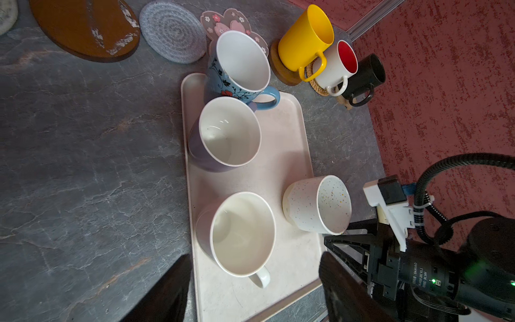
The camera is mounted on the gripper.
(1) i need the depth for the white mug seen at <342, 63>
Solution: Somewhere near 42.3 cm.
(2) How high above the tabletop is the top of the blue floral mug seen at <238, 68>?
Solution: It reaches 10.8 cm.
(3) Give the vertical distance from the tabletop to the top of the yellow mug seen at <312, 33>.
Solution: It reaches 11.1 cm.
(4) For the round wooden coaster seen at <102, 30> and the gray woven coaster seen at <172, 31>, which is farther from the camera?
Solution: The gray woven coaster, by depth.
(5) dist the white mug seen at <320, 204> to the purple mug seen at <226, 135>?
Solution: 21.9 cm or so.
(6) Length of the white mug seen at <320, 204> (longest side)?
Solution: About 12.1 cm.
